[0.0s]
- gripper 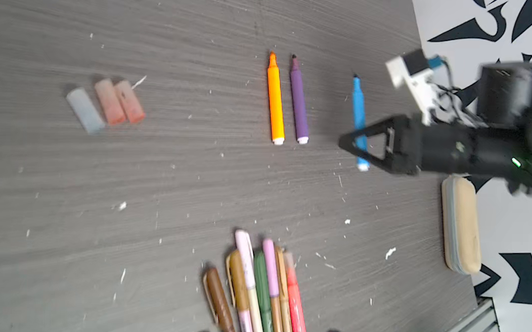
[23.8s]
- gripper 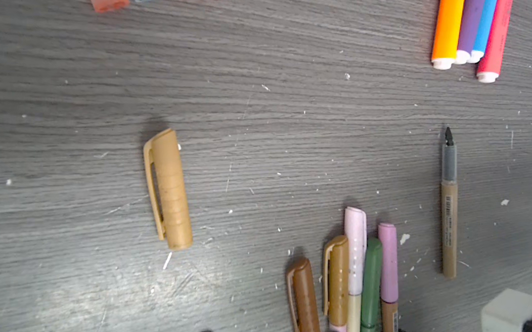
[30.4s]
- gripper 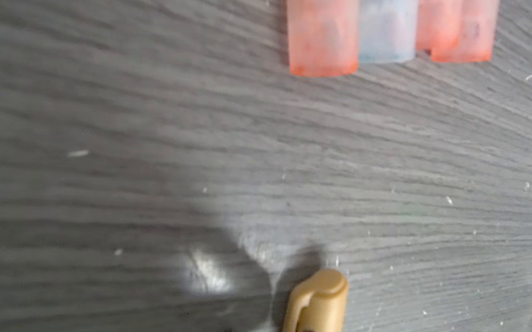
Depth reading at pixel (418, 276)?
Close to 0.136 metres.
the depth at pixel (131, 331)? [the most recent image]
About 0.081 metres.
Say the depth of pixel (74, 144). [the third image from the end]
0.296 metres from the camera.
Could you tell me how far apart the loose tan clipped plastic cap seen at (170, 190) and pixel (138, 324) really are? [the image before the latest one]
It comes to 0.073 metres.
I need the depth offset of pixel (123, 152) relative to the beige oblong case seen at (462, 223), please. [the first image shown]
Something like -0.335 metres.
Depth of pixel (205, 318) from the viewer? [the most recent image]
That's 0.090 metres.
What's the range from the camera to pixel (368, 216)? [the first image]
Maybe 0.540 metres.
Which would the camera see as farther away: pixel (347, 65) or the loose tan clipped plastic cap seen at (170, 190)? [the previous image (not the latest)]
Pixel (347, 65) is more distant.
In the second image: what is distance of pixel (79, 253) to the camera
0.165 metres, roughly.
